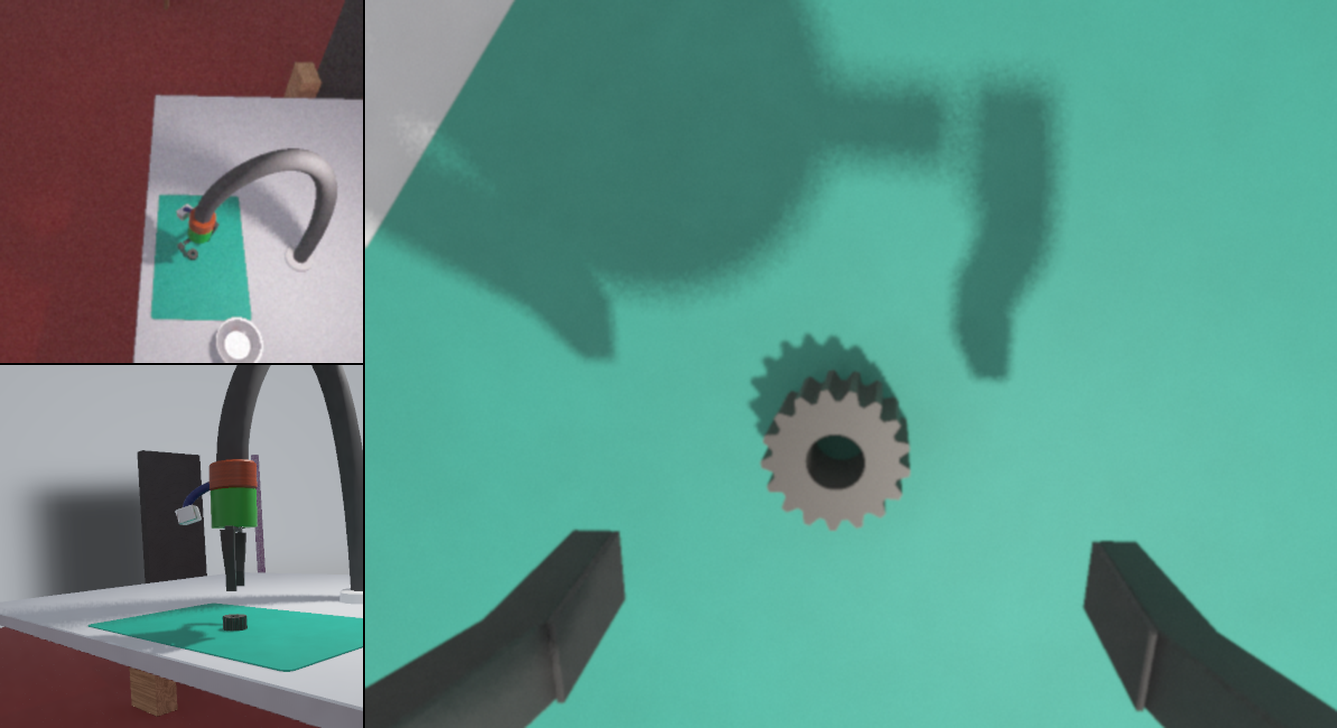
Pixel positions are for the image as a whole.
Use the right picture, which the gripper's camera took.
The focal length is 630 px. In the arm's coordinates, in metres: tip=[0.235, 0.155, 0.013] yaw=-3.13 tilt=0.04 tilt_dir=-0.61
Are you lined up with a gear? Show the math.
Gear: pixel (824, 474)
Where the gripper would land: (865, 477)
Offset right in the picture ≈ -0.011 m
Offset up in the picture ≈ -0.003 m
Picture right, in the arm's axes = (cos(yaw), sin(yaw)) = (cos(-3.13), sin(-3.13)) = (-1.000, -0.012)
Picture up, in the arm's axes = (-sin(yaw), cos(yaw)) = (0.012, -1.000)
Move = offset right × picture right + offset up × picture up = -0.011 × (-1.000, -0.012) + (-0.003) × (0.012, -1.000) = (0.011, 0.003) m
Goal = tip + move = (0.235, 0.155) + (0.011, 0.003) = (0.246, 0.158) m
Distance to move = √(0.011² + 0.003²) = 0.011 m
Lined up (within 0.02 m)? 0.011 < 0.02, so yes
